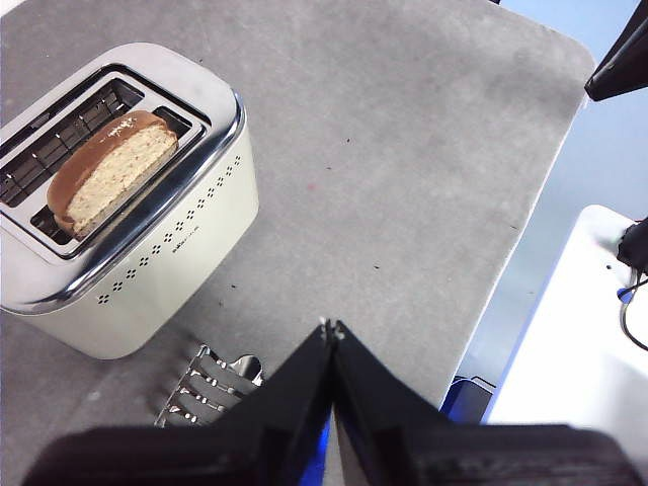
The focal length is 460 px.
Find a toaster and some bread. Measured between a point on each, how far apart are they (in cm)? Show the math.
Toaster: at (99, 293), depth ≈ 34.7 cm
Bread: at (125, 152), depth ≈ 31.4 cm
Offset in the image plane ≈ 10.5 cm
Depth offset = 34.7 - 31.4 = 3.3 cm
Straight-line distance = √(offset in the image plane² + depth offset²) = √(10.5² + 3.3²) = 11.0 cm
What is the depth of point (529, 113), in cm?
65.5
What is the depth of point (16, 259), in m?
0.331
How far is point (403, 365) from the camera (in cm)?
49.4
